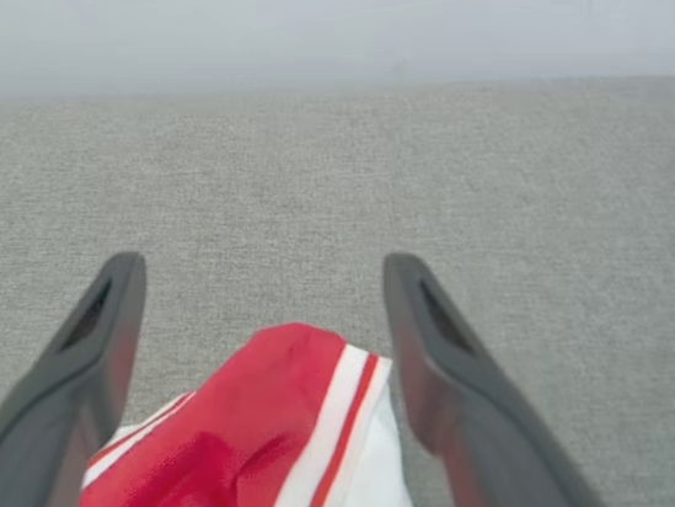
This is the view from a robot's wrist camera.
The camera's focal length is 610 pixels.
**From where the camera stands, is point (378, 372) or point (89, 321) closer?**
Point (89, 321) sits closer.

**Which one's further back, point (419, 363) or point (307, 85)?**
It's point (307, 85).

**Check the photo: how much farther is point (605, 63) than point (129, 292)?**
44.1 cm, approximately.

